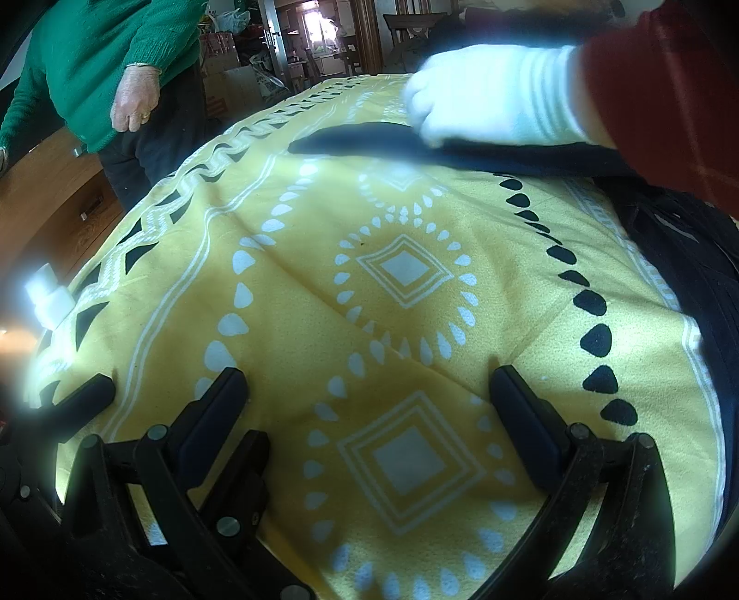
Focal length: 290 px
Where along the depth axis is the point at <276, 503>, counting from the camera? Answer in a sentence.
The estimated depth of the point at <276, 503> from the camera is 70 millimeters.
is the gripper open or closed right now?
It's open, with the jaws spread apart.
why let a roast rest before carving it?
Resting helps the meat hold on to its juices when it's cut.
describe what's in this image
Black gripper jaws over a patterned yellow cloth, with a white-gloved hand on some dark fabric and a person in a green sweater standing at the left.
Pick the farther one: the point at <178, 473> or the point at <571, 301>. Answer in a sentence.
Between the point at <178, 473> and the point at <571, 301>, the object deeper in the scene is the point at <571, 301>.
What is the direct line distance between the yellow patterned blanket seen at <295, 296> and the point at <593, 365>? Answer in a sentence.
Taking depth into account, the yellow patterned blanket seen at <295, 296> and the point at <593, 365> are 132 millimeters apart.
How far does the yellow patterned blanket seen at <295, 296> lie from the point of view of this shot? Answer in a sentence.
By my estimate, the yellow patterned blanket seen at <295, 296> is 129 millimeters from the camera.
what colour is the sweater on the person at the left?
Green
